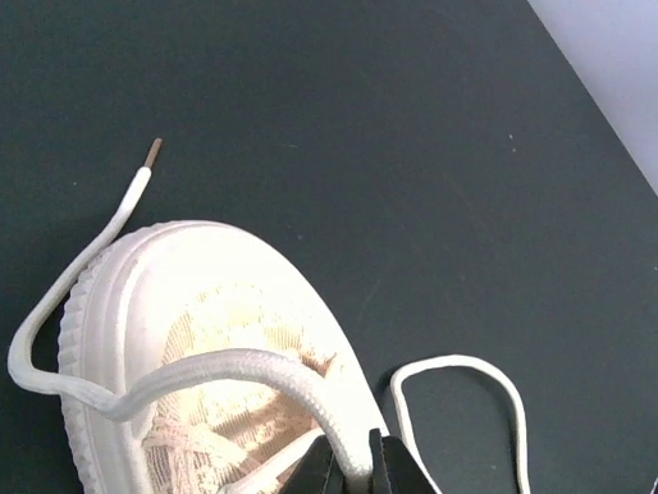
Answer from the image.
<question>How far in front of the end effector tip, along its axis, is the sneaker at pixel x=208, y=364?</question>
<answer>About 9 millimetres.</answer>
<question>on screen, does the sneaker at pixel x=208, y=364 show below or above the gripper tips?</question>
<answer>Above.</answer>
